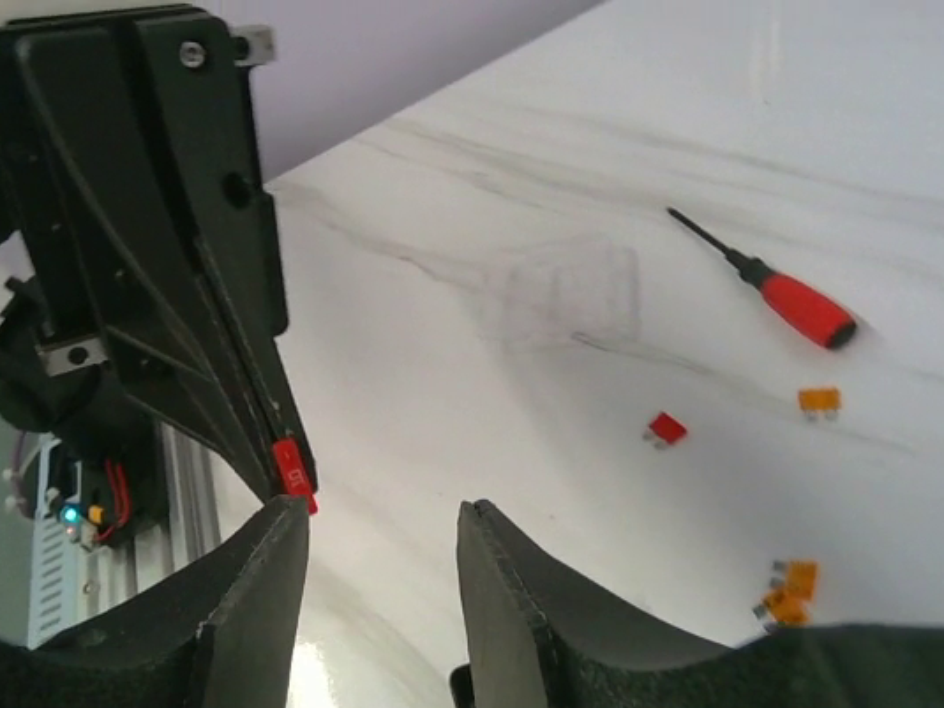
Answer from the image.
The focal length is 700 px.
From the end effector fingertips to the small red fuse located at (286, 451) it is 32 mm.
Along the tool axis, the screwdriver located at (803, 308) sits beyond the tool tip by 220 mm.
Horizontally, the screwdriver located at (803, 308) is offset from the gripper to the right.
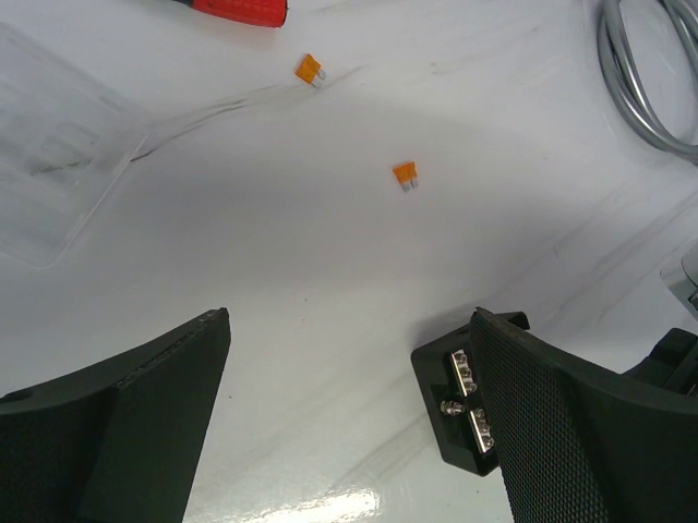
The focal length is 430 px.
From the end effector fingertips to the tiny orange fuse located at (309, 71) it is 206 mm.
